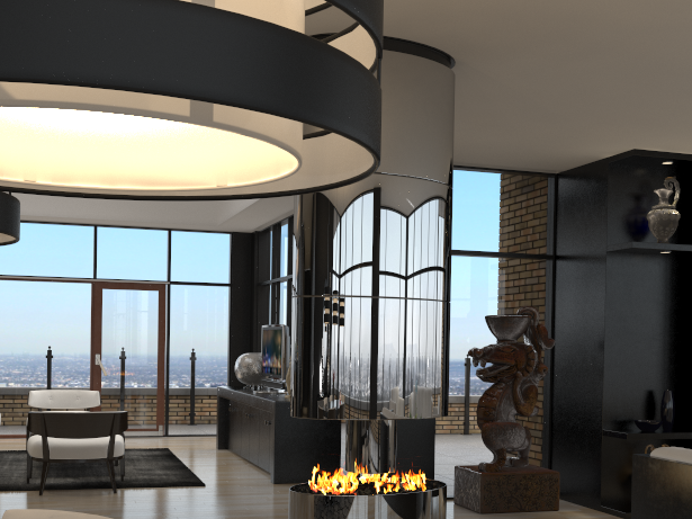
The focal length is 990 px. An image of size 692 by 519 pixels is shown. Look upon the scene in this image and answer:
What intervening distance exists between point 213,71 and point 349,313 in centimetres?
407

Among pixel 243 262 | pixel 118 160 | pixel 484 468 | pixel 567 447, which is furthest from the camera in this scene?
pixel 243 262

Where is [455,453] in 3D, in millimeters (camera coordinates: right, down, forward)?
(901, 1595, 8068)

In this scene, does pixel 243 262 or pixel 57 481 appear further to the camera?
pixel 243 262

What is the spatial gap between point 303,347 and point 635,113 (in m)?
2.84

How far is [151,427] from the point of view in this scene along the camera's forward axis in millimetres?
12923

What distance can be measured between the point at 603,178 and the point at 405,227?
337 cm

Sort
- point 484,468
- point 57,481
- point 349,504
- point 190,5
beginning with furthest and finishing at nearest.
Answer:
point 57,481
point 484,468
point 349,504
point 190,5

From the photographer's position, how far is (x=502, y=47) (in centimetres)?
503

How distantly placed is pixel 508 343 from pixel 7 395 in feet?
29.7

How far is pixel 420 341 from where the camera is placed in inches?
192

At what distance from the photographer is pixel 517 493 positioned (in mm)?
7378

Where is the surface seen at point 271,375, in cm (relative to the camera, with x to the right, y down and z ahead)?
(-77, 121, 1030)

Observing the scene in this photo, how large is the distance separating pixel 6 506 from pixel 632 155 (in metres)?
5.35

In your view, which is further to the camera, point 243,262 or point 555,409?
point 243,262

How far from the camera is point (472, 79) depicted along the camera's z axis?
18.4 feet

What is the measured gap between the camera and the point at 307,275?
15.8 ft

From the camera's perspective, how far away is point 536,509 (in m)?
7.41

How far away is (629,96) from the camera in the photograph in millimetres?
5885

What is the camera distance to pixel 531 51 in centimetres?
507

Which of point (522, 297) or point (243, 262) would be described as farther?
point (243, 262)

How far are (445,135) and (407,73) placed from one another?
38cm

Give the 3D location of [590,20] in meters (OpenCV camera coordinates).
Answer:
(1.10, -1.07, 4.59)
